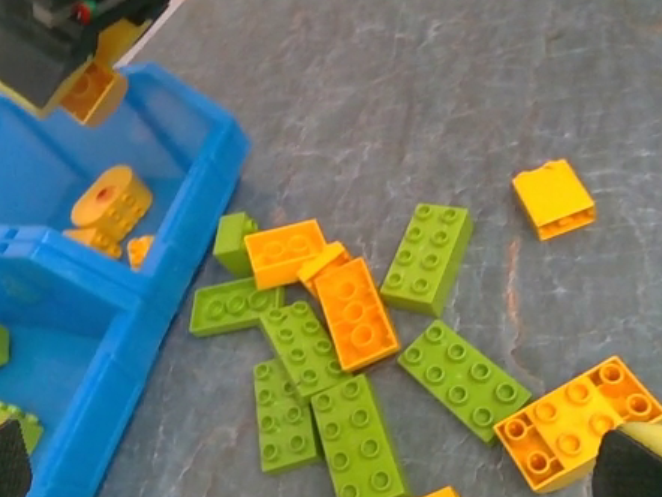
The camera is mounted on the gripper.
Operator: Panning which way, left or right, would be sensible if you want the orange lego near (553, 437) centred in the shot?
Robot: right
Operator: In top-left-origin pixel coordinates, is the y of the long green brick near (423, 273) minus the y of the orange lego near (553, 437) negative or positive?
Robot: negative
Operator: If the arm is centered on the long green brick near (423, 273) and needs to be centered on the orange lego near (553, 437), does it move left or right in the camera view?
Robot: right
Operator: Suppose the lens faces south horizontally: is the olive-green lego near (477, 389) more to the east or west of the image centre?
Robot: west
